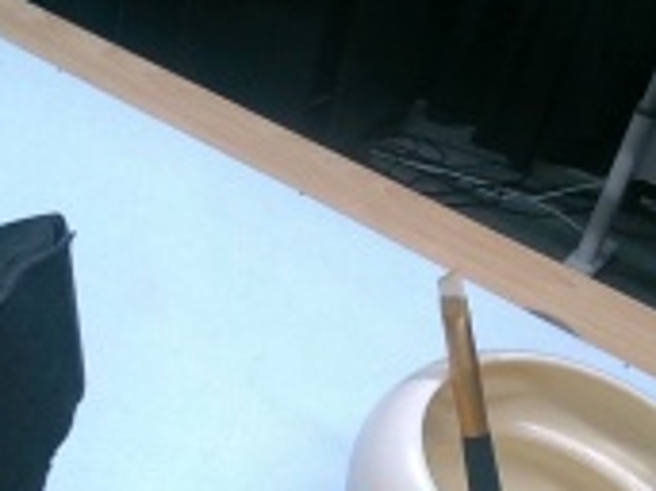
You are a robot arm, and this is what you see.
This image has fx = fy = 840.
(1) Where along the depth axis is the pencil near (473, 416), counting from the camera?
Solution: 21.3 cm
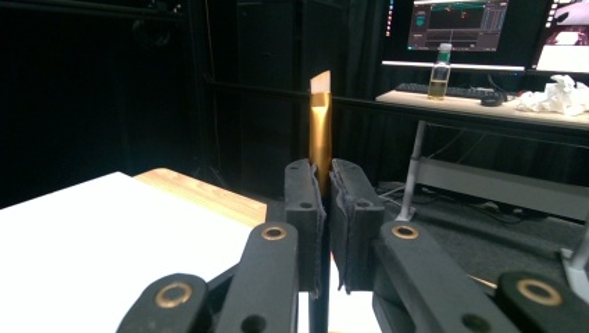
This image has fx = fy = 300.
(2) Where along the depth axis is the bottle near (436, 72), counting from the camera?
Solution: 117.2 cm
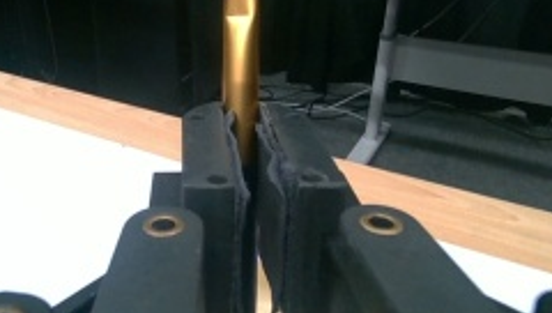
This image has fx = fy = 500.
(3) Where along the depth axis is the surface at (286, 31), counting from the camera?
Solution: 204.6 cm
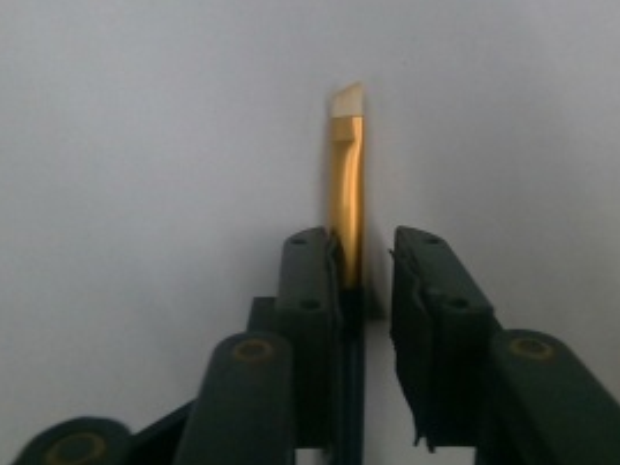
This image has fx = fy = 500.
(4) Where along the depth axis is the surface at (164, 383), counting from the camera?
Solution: 11.1 cm
